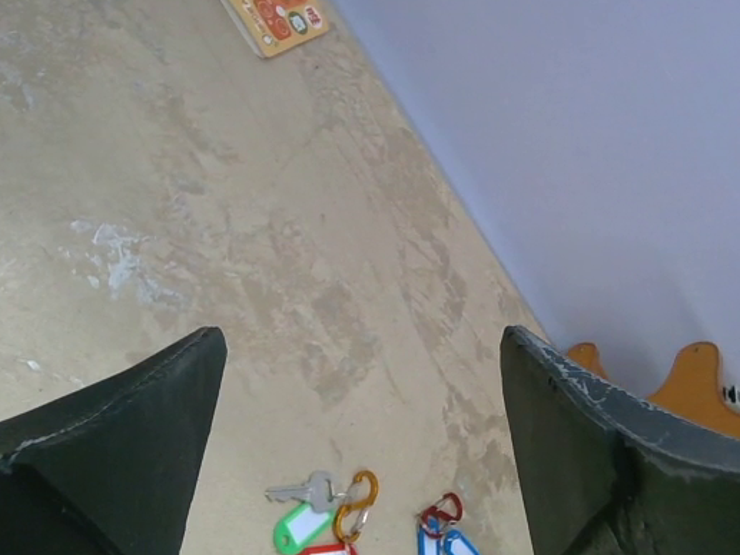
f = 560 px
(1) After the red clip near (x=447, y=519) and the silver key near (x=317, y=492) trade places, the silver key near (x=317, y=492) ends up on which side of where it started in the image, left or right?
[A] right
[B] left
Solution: A
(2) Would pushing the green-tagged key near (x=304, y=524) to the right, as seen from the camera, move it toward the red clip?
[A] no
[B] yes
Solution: B
